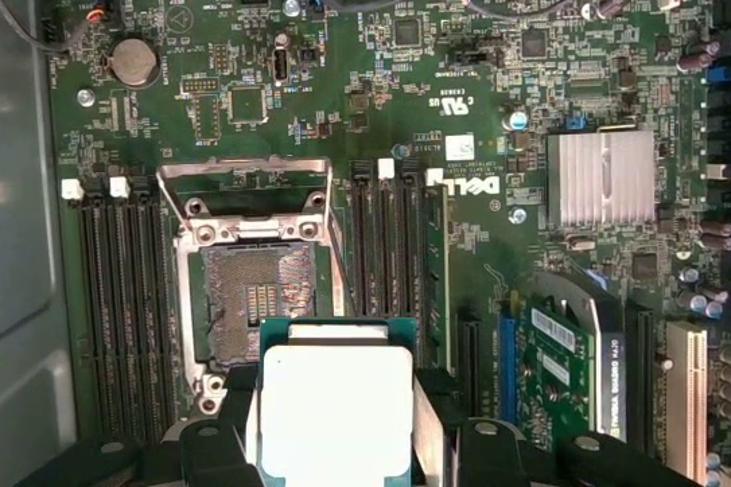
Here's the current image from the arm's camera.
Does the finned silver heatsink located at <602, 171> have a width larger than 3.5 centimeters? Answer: Yes
